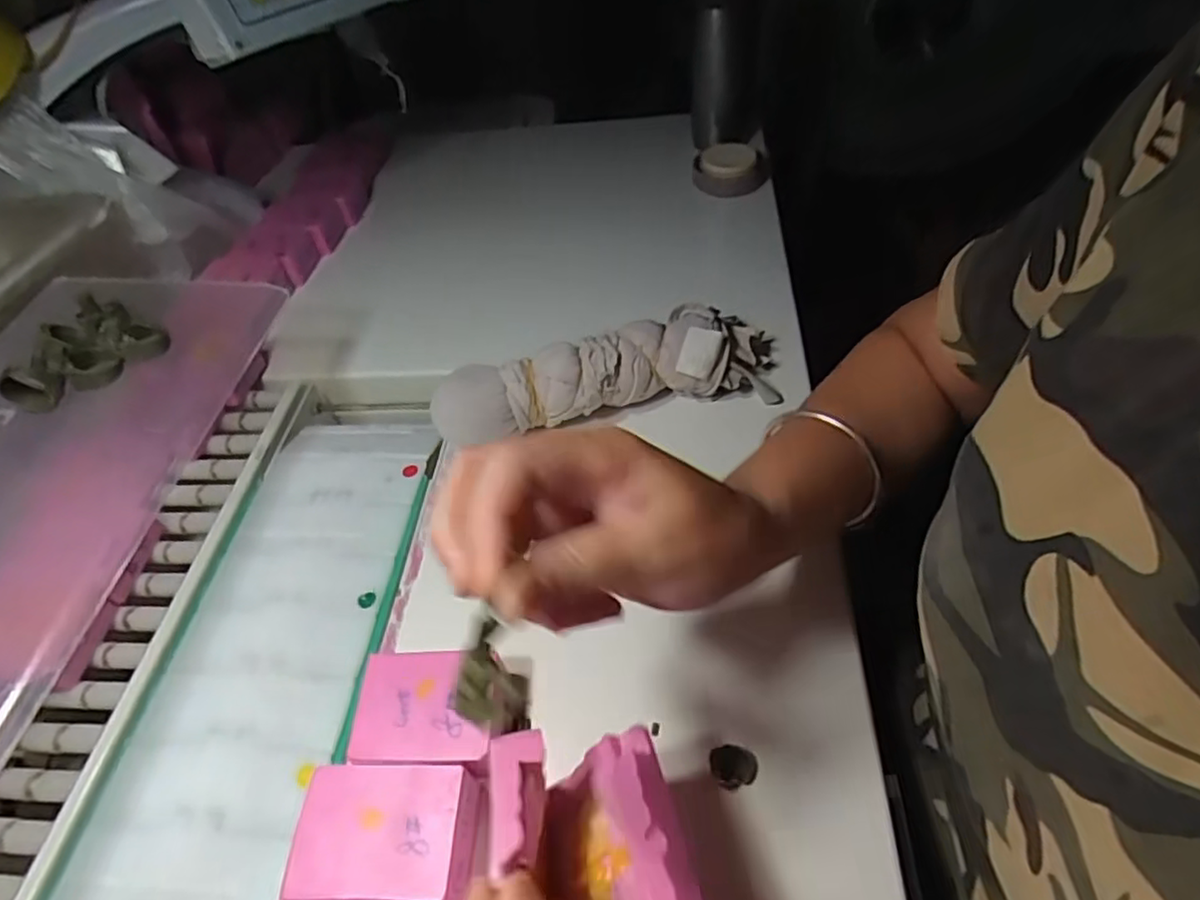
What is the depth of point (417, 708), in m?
0.308
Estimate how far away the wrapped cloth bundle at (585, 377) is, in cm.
44.8
